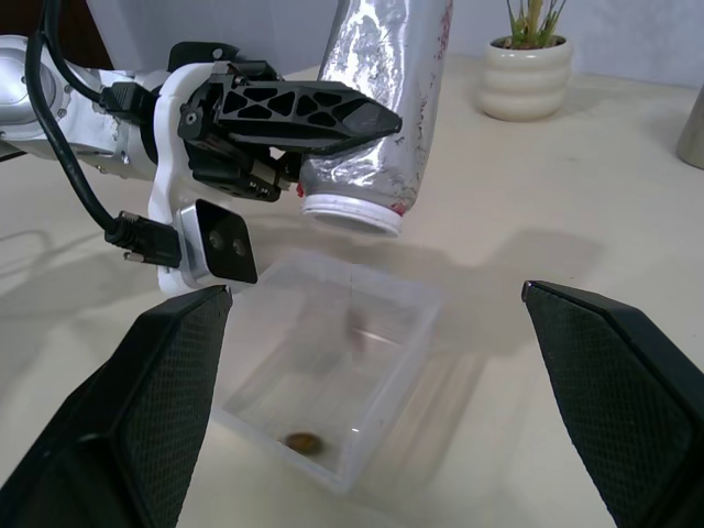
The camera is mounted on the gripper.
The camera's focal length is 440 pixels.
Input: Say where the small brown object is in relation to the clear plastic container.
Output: Inside it, at the bottom
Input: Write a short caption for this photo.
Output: A robot arm holds a shiny silver container upside down above a clear plastic box on a pale table.
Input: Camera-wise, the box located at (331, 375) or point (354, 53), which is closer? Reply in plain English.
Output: Point (354, 53) is in front.
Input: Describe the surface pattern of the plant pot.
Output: The white pot has rounded horizontal ridges running around it.
